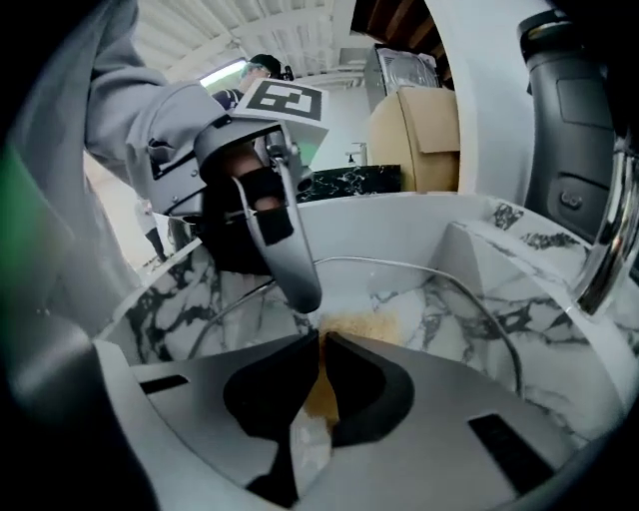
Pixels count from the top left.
Is the surface at <302, 329> less than 0.49 metres from the camera? yes
What's the depth to the surface at <389, 159>? It's about 0.63 metres away.
Estimate the distance from the camera to the surface at <229, 298>. 0.17 metres from the camera.
quick q: the surface at <360, 185> under 0.46 metres from the cam? no
